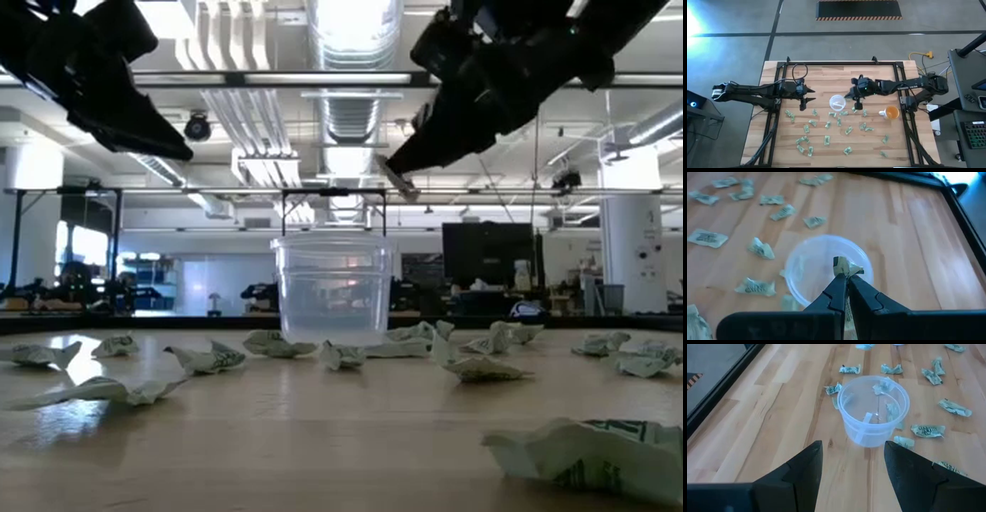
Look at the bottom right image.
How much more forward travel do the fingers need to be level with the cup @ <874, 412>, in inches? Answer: 9.1
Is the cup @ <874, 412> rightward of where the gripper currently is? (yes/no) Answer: Yes
